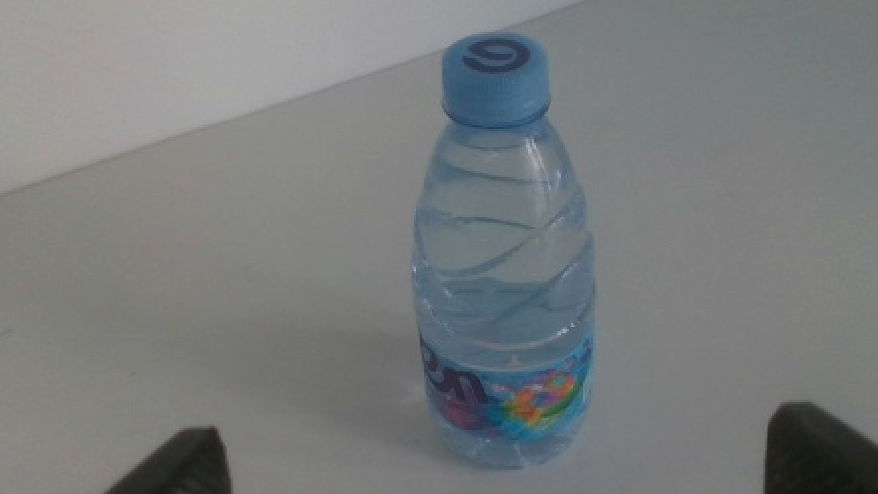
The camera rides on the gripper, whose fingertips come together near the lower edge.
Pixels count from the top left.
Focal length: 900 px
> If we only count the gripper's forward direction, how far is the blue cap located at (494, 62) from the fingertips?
160mm
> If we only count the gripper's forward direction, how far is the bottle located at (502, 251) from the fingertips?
165mm
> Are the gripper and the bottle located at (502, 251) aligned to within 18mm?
No
